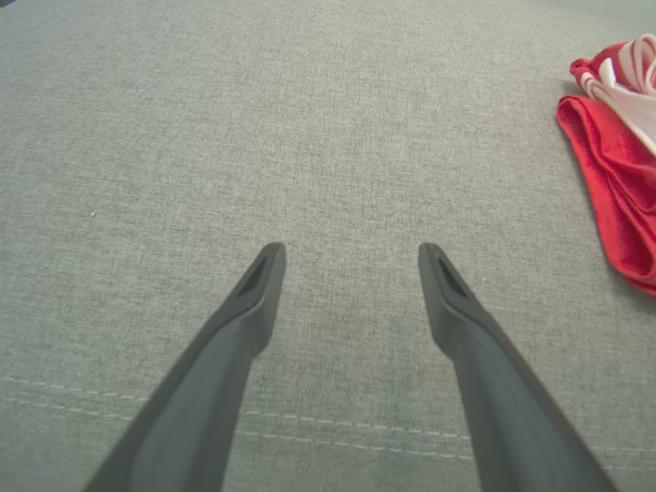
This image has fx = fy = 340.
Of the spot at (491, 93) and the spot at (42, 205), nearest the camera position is the spot at (42, 205).
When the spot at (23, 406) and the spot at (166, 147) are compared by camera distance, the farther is the spot at (166, 147).
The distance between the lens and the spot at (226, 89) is 18.8 centimeters.
